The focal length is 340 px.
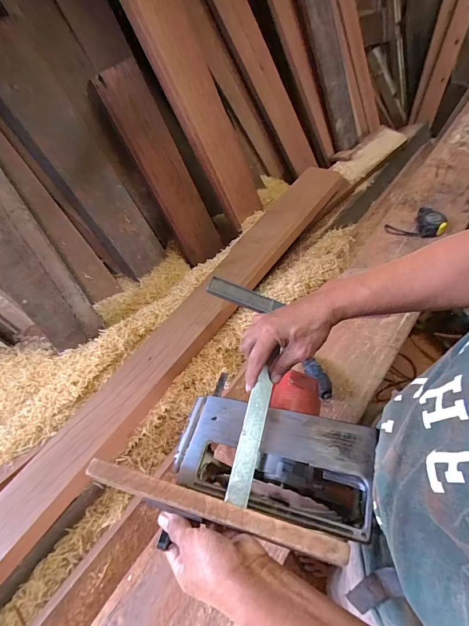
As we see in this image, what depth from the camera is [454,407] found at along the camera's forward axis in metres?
0.29

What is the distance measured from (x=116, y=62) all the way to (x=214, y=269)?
24.53 inches

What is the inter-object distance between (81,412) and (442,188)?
119.1cm

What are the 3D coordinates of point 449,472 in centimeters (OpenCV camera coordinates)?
(17.6, 13.0, 27.9)

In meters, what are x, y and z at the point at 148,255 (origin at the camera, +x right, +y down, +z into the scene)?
(-0.290, -0.195, 1.158)

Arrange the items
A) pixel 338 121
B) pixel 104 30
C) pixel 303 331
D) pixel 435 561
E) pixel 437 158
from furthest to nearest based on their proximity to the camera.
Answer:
pixel 338 121
pixel 437 158
pixel 104 30
pixel 303 331
pixel 435 561

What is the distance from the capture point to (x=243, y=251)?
42.86 inches

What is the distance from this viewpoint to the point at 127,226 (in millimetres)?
1086

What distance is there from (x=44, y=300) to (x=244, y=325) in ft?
1.77

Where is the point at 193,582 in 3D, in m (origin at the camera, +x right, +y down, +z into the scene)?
(-0.039, 0.260, 0.329)

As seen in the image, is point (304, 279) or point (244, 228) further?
point (244, 228)

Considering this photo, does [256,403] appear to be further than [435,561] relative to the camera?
Yes

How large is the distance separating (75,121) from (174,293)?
0.54 meters

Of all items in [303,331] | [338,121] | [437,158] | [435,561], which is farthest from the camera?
[338,121]

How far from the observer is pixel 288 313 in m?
0.47

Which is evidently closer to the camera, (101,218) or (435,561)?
(435,561)

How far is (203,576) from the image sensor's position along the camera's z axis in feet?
1.05

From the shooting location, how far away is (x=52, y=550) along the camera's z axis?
74.5 cm

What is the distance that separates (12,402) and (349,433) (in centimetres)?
91.7

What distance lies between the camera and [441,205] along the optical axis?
983mm

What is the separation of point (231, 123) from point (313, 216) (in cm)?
43.8

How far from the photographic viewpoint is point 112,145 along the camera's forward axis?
98.7 centimetres

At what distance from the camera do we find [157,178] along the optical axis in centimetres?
108.8
